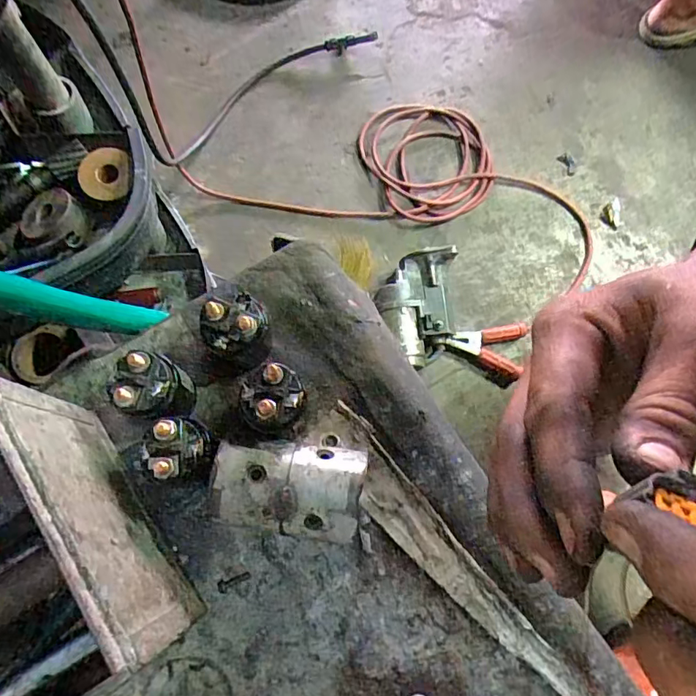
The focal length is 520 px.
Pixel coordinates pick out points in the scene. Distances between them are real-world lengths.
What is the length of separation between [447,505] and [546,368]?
0.848 ft

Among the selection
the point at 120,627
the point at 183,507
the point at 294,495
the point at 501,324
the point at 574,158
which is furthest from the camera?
the point at 574,158

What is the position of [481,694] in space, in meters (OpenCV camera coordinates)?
(0.098, 0.254, 0.378)

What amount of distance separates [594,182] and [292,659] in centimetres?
114.6

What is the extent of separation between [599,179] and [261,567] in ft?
3.701

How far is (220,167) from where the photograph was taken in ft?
3.700

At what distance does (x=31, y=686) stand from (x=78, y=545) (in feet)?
0.449

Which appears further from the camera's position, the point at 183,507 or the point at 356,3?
the point at 356,3

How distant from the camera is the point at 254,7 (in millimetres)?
1230

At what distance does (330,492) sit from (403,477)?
0.296 ft

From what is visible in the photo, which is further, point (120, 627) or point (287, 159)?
point (287, 159)

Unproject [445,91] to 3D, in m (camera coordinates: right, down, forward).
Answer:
(0.231, -0.609, 1.223)

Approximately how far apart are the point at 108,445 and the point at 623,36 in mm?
1515

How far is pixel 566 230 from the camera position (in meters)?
1.122

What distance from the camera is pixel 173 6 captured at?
3.913ft

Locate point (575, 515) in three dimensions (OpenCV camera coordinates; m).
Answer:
(0.065, 0.048, 0.148)

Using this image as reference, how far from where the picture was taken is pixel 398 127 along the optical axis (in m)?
1.181

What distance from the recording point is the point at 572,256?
3.614 ft

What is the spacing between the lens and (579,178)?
45.87 inches

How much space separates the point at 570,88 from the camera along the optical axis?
4.002ft

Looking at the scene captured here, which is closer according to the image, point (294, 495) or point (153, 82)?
point (294, 495)

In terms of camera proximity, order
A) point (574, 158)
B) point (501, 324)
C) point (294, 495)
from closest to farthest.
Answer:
point (294, 495) < point (501, 324) < point (574, 158)

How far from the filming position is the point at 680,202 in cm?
112.6
